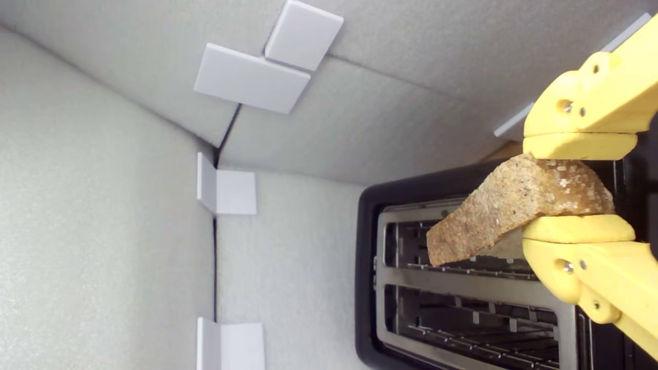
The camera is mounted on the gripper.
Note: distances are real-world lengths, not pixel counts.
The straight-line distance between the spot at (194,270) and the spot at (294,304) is 6 inches.
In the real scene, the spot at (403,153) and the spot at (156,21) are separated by 16 inches, point to point.
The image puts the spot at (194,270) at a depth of 19 inches.
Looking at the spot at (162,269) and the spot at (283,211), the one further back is the spot at (283,211).
